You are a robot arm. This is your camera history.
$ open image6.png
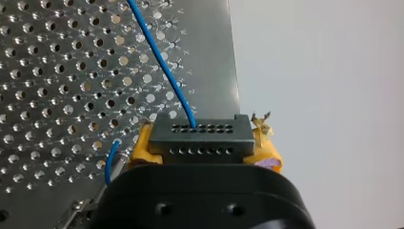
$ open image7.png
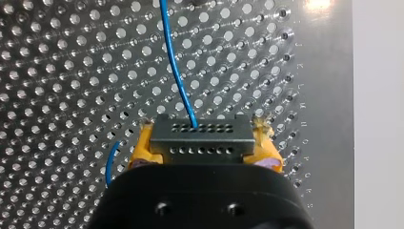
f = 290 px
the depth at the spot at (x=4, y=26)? ~30.0 centimetres.
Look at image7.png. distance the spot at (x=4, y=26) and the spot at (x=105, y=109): ~13.2 centimetres.
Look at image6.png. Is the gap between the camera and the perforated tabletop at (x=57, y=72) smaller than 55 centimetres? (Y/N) Y.
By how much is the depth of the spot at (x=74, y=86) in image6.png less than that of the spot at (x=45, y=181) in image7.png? 7.0 centimetres.
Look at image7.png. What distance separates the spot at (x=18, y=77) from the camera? ~31.7 centimetres.
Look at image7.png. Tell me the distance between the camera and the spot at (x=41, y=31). ~30.0 centimetres.
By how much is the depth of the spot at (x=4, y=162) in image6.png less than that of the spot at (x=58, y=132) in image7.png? 4.7 centimetres.
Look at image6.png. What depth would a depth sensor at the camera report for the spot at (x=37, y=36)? ~27.9 centimetres.
